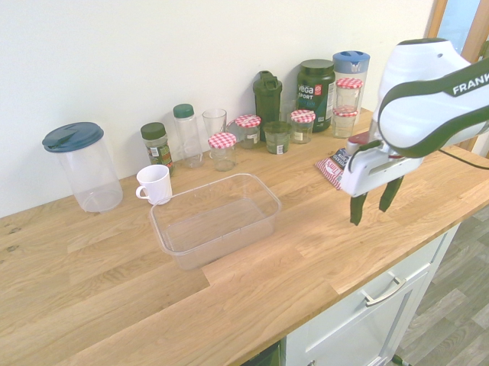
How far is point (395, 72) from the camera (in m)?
0.455
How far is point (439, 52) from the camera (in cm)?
41.6
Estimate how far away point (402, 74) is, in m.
0.447
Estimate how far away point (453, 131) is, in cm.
33.9
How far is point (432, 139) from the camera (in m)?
0.355
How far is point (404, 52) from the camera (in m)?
0.439
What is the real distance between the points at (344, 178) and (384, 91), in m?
0.156
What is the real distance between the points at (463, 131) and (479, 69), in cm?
9.0
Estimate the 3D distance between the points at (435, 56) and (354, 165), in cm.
19.2
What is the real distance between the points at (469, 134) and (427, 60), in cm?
12.3
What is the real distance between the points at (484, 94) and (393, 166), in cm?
26.1
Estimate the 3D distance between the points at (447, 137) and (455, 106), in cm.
3.8
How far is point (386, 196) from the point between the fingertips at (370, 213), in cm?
5.1
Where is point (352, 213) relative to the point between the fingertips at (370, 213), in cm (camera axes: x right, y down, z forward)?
-4.7, -0.3, -2.6
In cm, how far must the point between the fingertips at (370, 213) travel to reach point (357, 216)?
5.5
